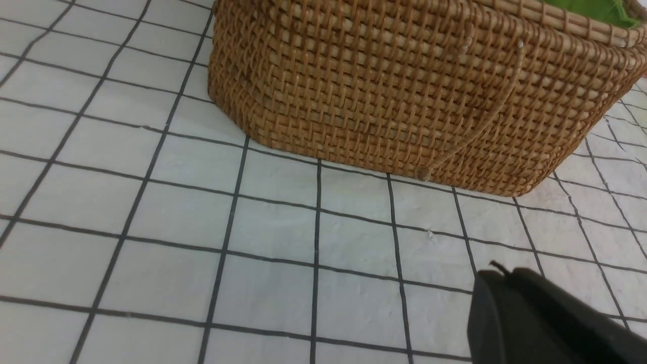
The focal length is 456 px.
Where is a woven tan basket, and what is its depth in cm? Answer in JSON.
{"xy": [404, 92], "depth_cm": 25.0}
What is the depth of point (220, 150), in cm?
28.5
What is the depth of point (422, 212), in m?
0.296
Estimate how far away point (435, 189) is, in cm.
31.5
